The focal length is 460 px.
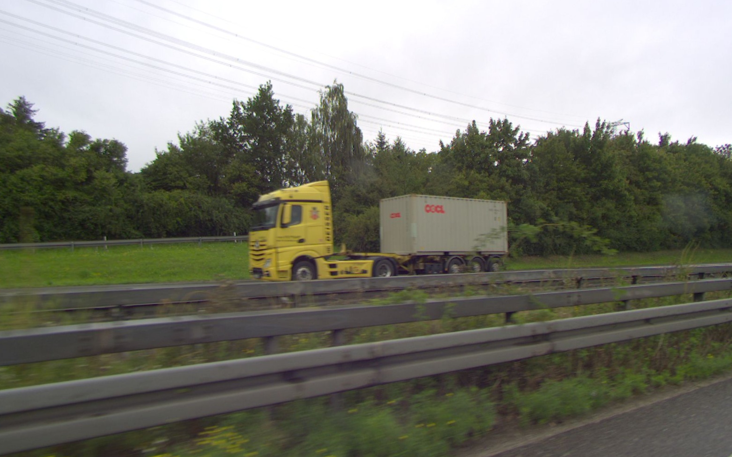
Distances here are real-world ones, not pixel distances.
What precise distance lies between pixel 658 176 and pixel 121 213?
5714cm

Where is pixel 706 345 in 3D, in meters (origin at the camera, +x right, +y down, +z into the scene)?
(4.31, 1.43, 6.09)

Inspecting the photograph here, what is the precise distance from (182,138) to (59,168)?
13.0 meters

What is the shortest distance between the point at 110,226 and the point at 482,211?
30056mm

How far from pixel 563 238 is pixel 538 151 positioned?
898cm

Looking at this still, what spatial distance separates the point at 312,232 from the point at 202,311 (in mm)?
12867

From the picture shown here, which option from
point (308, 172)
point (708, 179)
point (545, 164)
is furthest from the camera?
point (708, 179)

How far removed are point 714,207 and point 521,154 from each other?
35.5 metres

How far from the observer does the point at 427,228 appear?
21.3 metres

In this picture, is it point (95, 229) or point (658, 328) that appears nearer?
point (658, 328)

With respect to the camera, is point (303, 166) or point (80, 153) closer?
point (80, 153)

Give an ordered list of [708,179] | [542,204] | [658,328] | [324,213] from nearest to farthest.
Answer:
[658,328] → [324,213] → [542,204] → [708,179]

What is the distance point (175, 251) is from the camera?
92.3 feet

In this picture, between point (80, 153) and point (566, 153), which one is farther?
point (566, 153)

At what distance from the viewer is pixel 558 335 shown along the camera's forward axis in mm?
4608

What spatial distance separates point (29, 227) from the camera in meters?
33.6

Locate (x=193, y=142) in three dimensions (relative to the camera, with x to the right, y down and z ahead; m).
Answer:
(-18.26, -8.66, 47.44)

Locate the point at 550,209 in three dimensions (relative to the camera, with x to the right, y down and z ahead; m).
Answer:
(16.63, -1.67, 42.65)

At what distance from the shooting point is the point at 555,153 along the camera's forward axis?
45.8 metres

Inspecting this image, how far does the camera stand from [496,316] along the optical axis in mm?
5032

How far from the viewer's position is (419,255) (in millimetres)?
21476

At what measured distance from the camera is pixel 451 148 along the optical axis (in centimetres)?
4680

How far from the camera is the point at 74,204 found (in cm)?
3563
